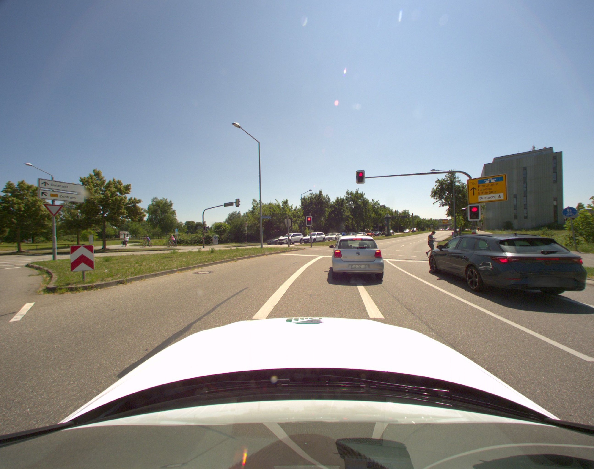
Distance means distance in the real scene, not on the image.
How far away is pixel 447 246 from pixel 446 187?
106 ft

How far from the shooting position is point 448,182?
1358 inches

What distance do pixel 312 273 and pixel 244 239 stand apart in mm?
35592

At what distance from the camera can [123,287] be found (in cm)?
673

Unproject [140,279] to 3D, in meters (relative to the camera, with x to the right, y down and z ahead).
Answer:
(-5.51, 1.57, 7.62)

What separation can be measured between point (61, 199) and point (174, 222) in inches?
1898

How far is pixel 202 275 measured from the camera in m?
8.59

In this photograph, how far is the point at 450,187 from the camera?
33707mm

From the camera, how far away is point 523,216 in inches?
2838

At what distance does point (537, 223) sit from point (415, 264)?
91363 millimetres

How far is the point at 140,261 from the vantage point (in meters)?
11.7

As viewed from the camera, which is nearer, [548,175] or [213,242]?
[213,242]

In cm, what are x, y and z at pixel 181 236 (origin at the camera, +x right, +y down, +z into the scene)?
(-2323, 72, 4330)

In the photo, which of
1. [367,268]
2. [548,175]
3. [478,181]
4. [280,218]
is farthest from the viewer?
[548,175]

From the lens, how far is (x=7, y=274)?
10224 millimetres

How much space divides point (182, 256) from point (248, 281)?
9087 millimetres

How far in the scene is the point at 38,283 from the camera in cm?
763

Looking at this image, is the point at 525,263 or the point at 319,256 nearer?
the point at 525,263

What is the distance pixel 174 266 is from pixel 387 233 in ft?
156

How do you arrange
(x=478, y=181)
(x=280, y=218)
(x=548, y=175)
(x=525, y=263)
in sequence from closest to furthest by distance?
1. (x=525, y=263)
2. (x=478, y=181)
3. (x=280, y=218)
4. (x=548, y=175)

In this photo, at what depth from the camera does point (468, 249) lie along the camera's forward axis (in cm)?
603

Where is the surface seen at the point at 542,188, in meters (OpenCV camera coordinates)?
(75.34, -13.89, 69.36)

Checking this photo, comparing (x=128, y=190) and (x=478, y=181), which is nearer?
(x=478, y=181)
